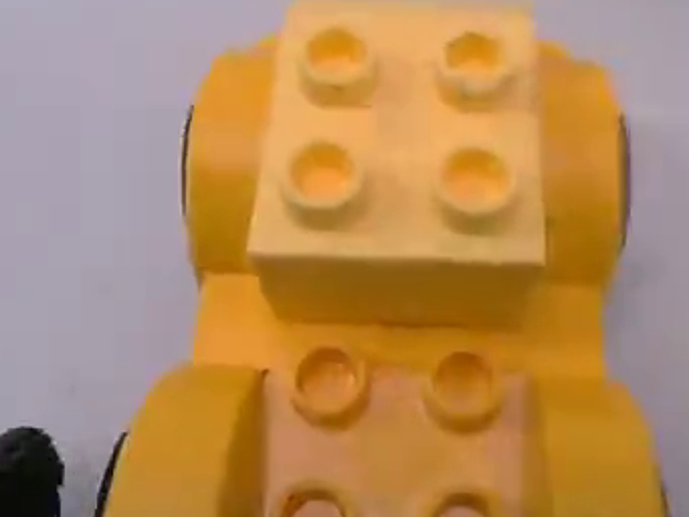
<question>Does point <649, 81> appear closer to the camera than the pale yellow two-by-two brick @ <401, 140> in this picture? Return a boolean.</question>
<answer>False</answer>
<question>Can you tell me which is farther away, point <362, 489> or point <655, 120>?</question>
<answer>Point <655, 120>.</answer>
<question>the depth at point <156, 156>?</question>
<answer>5.5 in.</answer>
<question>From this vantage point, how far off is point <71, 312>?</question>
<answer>5.1 in.</answer>
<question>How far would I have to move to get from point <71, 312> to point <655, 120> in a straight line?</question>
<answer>4.0 in.</answer>
